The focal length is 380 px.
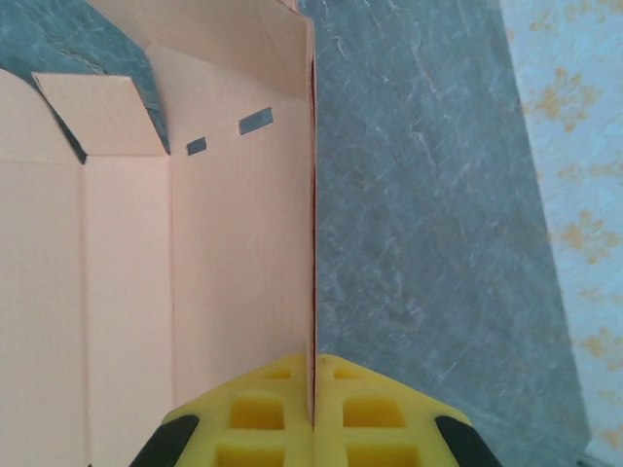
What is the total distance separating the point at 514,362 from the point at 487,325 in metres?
0.068

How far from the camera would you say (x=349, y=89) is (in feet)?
0.865

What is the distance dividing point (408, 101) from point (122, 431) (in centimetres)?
28.0

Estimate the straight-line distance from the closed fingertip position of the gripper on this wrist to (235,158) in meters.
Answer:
0.087

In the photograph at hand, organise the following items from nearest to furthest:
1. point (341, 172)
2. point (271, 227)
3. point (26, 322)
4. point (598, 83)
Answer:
1. point (271, 227)
2. point (26, 322)
3. point (341, 172)
4. point (598, 83)

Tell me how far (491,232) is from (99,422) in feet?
1.103

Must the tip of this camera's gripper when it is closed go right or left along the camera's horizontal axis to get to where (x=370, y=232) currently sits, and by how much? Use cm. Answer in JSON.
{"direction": "right", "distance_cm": 4.0}

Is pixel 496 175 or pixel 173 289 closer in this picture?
pixel 173 289

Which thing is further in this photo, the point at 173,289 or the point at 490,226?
the point at 490,226

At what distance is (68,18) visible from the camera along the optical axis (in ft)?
0.575

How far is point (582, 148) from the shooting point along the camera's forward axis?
14.14 inches

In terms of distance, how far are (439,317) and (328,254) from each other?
131 mm

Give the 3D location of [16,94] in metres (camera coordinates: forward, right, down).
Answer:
(0.158, -0.125, -0.057)

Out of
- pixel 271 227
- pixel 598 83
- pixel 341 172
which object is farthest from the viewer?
pixel 598 83

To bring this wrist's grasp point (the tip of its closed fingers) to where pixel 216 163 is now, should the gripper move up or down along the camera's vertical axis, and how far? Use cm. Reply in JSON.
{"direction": "up", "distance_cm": 6.2}

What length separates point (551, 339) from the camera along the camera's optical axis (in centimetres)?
43.2

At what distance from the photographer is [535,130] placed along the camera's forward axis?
15.10 inches

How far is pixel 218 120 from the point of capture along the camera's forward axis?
0.150 m

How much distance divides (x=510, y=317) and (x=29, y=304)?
394mm

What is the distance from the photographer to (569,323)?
1.476 ft

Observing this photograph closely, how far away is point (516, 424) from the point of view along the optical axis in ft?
1.312

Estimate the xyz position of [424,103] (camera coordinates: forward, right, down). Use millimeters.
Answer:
(304, 88, -102)

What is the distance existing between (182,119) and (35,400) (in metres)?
0.140

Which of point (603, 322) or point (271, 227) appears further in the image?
point (603, 322)

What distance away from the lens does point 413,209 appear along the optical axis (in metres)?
0.302

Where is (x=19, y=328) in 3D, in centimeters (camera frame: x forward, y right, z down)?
(16.3, -12.8, 4.2)

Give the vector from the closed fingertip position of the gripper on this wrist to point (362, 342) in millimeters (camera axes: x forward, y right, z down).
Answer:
(187, 34, 48)
